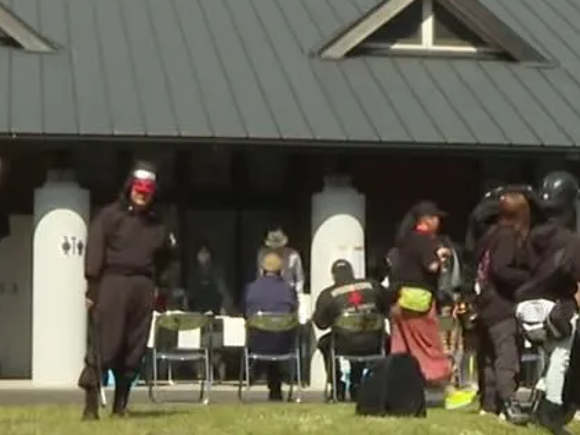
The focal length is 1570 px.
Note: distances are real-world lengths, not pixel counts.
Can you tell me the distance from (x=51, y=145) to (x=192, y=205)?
237 cm

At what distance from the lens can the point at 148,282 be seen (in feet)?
33.1

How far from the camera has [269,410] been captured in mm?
11433

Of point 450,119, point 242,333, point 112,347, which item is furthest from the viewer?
point 450,119

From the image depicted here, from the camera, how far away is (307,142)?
57.8ft

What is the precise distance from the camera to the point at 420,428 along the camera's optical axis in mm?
10360

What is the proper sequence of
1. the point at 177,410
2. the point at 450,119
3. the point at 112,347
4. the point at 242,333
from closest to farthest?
the point at 112,347
the point at 177,410
the point at 242,333
the point at 450,119

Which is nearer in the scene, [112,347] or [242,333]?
[112,347]

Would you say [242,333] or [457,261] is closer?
[457,261]

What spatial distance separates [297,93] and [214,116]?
1400 mm

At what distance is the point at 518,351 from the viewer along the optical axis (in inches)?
443

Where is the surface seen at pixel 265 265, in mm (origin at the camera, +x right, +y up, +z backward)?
(-238, -476, -15426)

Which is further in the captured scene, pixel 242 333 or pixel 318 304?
pixel 242 333

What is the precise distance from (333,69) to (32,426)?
10928 mm

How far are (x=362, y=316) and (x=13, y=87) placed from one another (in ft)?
23.9

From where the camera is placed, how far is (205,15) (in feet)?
71.4

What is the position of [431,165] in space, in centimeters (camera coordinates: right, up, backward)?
(176, 65, -1967)

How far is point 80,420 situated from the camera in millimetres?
10467

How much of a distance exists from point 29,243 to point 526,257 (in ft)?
30.2

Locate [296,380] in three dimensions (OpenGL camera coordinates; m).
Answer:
(0.06, -1.61, -15.48)

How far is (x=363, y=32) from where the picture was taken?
66.2 ft

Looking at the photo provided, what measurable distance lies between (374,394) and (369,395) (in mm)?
40

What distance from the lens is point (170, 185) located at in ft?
62.1
